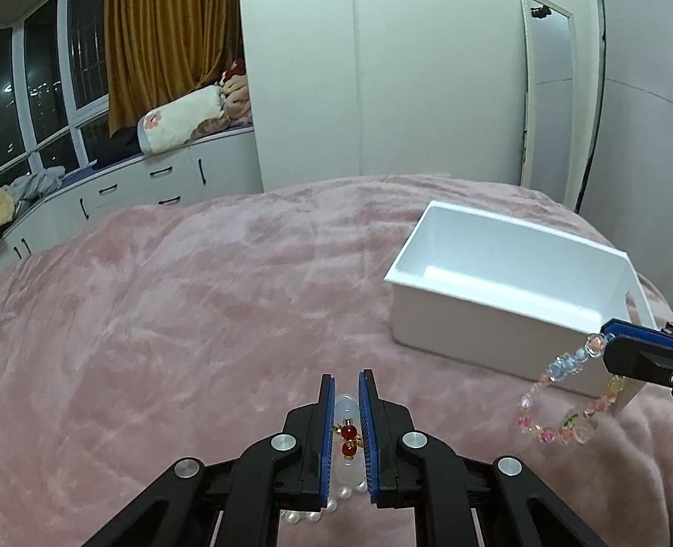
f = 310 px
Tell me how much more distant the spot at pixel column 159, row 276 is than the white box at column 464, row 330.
152 mm.

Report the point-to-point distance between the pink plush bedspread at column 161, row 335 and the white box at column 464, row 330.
338 mm.

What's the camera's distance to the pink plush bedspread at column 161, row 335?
327 mm.

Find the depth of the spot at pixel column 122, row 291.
405 mm.

